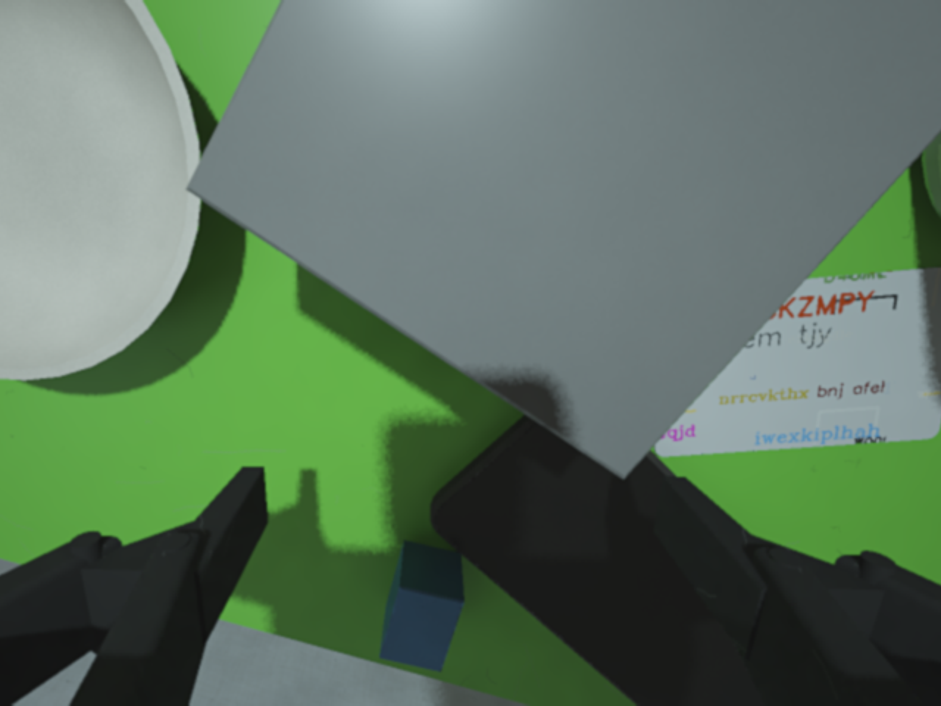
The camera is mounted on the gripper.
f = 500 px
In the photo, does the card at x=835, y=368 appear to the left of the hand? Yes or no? no
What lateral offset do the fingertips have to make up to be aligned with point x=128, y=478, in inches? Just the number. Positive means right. -4.4
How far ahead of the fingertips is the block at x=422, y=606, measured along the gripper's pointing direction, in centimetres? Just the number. 2.5
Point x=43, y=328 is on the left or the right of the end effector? left
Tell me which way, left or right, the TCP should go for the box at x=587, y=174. right
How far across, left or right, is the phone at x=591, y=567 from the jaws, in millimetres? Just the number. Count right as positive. 47
